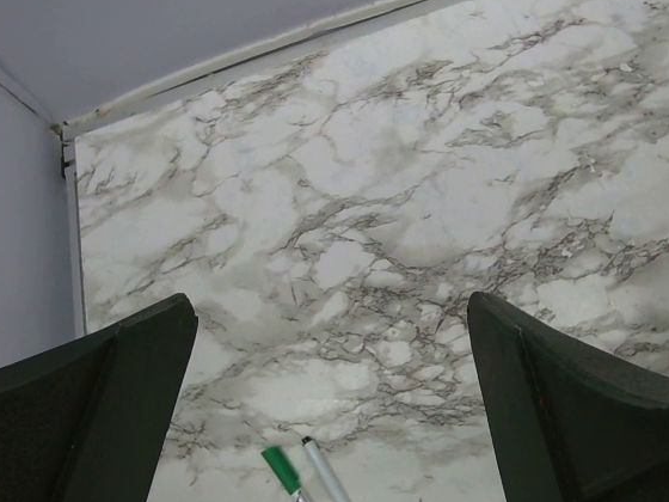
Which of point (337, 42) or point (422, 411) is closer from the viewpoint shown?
point (422, 411)

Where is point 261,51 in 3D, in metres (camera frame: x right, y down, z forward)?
(-0.085, -0.231, 0.543)

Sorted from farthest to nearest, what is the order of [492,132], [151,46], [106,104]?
[106,104] > [151,46] > [492,132]

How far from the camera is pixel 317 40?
53.2 centimetres

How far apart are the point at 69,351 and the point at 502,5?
0.547 metres

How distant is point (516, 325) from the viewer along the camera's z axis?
0.109 meters

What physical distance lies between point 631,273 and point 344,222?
0.843 ft

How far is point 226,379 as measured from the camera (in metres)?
0.432

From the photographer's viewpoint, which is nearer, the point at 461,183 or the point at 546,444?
the point at 546,444

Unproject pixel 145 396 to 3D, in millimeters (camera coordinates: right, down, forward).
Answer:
(-46, 35, 116)

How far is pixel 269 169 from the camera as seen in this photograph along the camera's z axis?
0.491 meters

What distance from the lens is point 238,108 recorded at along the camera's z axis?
20.65 inches

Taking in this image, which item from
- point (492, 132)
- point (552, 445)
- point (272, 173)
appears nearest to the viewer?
point (552, 445)

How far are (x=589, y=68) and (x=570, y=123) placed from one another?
0.067m

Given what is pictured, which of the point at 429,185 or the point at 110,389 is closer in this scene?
the point at 110,389

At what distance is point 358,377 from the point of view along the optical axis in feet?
1.338

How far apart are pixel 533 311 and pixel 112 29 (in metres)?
0.506

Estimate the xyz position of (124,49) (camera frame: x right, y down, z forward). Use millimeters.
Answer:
(-232, -223, 521)

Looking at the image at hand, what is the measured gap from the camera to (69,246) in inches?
20.83

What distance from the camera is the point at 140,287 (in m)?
0.479

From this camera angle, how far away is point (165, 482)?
41.5 cm

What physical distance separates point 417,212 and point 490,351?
326 mm

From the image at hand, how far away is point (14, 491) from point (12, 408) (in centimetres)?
1.3
